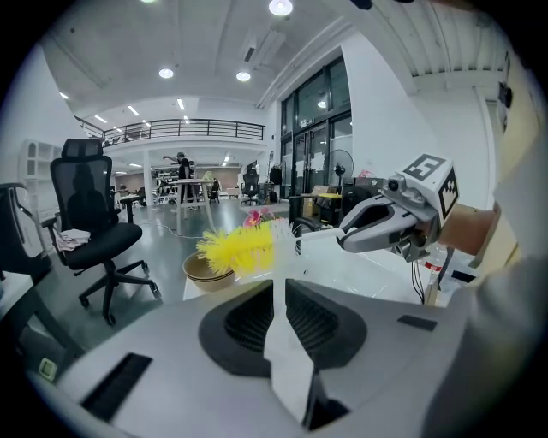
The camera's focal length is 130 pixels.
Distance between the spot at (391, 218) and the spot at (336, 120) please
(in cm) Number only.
394

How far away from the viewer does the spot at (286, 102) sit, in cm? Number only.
433

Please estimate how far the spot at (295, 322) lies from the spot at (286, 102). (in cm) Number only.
649

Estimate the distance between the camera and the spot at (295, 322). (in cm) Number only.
8

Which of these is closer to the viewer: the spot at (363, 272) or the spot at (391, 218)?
spot at (391, 218)

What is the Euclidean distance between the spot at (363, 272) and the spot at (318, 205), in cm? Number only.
213

